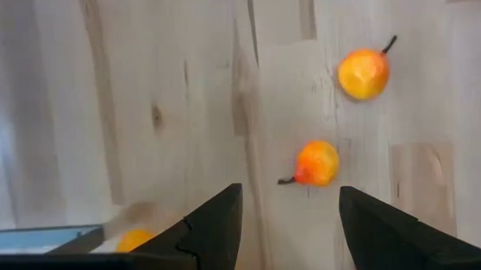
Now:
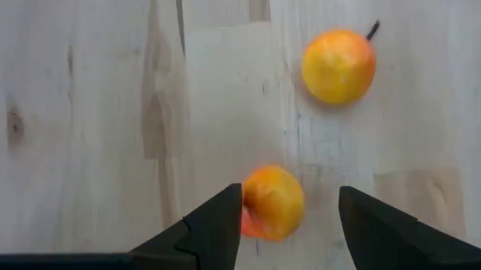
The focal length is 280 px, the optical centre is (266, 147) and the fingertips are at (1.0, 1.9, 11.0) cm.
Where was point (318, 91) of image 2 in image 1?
[350, 90]
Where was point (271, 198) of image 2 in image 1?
[317, 162]
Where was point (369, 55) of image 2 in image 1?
[384, 67]
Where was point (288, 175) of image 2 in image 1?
[329, 146]
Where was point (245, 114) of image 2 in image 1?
[300, 105]
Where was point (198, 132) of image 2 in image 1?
[269, 118]
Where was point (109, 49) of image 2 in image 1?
[209, 64]
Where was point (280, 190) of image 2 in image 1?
[323, 156]
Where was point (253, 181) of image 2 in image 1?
[306, 151]
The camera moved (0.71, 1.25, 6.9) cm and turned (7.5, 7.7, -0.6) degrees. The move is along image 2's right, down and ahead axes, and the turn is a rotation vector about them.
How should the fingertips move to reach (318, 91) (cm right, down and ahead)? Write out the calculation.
In image 1: (350, 90)
Lens distortion: small
Without the rotation = (350, 90) rotated by (-7.5, -7.7, 0.6) degrees = (310, 129)
Shift in y = 129 − 91 = 38 px
Pixels from centre = 129 − 147 = -18 px
Depth = (focal length × move down − pixels from centre × move ahead) / shift = (280 × 1.25 − (-18) × 6.9) / 38 = (350 − (-124.2)) / 38 = 474.2 / 38 = 12.5 cm
Right of the camera = (x − centre x) × depth / focal length = (318 − 266) × 12.5 / 280 = 2.3 cm
Down from the camera = (y − centre y) × depth / focal length = (91 − 147) × 12.5 / 280 = -2.5 cm
From the fingertips = (right, down, depth) − fingertips = (2.3, -2.5, 12.5) − (1.0, 1.9, 11.0) = (1.3, -4.4, 1.5) cm
Between the fingers? no
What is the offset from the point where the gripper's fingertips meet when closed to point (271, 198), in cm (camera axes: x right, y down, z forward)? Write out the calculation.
In image 1: (317, 162)
Lens distortion: small
Without the rotation = (317, 162) rotated by (-7.5, -7.7, 0.6) degrees = (279, 199)
Shift in x = 279 − 271 = 8 px, too small to triangulate
Depth by eye ≈ 10.9 cm
Right of the camera = (x − centre x) × depth / focal length = (271 − 266) × 10.9 / 280 = 0.2 cm
Down from the camera = (y − centre y) × depth / focal length = (198 − 147) × 10.9 / 280 = 2.0 cm
From the fingertips = (right, down, depth) − fingertips = (0.2, 2.0, 10.9) − (1.0, 1.9, 11.0) = (-0.8, 0.1, -0.1) cm
Between the fingers? yes
